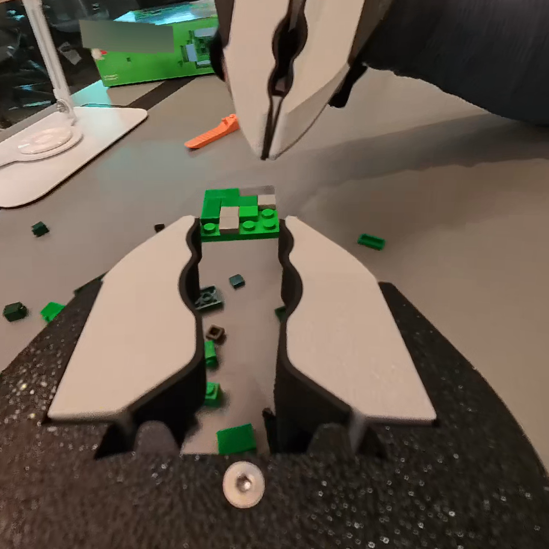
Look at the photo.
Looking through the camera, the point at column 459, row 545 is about 0.05 m away.
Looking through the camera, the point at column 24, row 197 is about 0.30 m away.
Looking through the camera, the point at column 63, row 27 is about 2.59 m away.
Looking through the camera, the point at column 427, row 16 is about 0.24 m away.
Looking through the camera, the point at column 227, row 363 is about 0.19 m away.
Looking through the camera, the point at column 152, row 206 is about 0.29 m away.
